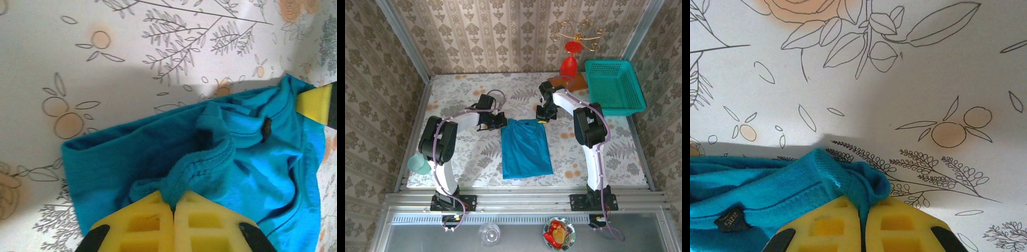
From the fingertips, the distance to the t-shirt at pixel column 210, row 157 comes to 1.0in.
